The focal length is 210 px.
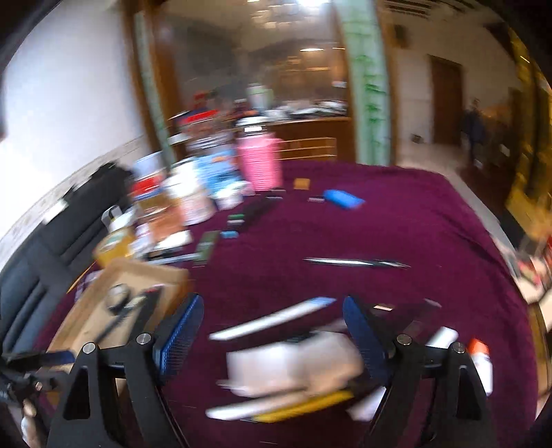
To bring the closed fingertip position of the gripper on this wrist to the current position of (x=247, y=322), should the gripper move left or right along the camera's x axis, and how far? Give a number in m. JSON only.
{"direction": "left", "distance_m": 0.031}

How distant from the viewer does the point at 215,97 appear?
1206 mm

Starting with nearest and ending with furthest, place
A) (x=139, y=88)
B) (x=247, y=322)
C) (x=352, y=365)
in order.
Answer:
(x=352, y=365) < (x=247, y=322) < (x=139, y=88)

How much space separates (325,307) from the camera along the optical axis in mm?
238

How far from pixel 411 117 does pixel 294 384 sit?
4716 mm

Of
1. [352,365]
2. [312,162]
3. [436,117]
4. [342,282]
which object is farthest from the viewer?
[436,117]

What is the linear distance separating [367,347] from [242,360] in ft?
0.459

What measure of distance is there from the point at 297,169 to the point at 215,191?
0.834 feet

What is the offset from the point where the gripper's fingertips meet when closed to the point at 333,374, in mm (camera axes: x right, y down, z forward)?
(51, 80, 17)

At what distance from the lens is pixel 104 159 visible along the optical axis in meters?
1.176

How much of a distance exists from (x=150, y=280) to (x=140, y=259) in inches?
2.88

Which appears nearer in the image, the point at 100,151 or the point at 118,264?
the point at 118,264

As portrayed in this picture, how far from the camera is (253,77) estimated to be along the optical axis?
105.1cm

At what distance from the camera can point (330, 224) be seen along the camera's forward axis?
1.213 feet

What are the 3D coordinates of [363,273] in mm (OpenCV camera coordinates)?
(124, 49, 266)

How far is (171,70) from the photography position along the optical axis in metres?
1.082

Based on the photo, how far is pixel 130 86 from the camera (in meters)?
1.196

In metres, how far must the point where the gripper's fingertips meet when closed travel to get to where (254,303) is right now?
0.141

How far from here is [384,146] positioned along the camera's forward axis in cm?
109.8

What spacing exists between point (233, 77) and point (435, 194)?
1331mm

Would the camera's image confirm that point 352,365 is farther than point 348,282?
No

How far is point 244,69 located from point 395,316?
4.769 feet

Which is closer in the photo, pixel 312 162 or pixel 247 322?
pixel 247 322

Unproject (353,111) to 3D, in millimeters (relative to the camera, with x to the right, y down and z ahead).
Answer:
(430, -668, 920)

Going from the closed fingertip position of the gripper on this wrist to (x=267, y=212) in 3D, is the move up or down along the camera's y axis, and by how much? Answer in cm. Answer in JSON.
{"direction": "up", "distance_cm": 8.7}

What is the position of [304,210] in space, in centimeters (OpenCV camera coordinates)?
(6.3, -5.3, 41.7)

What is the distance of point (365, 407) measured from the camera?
13.2cm
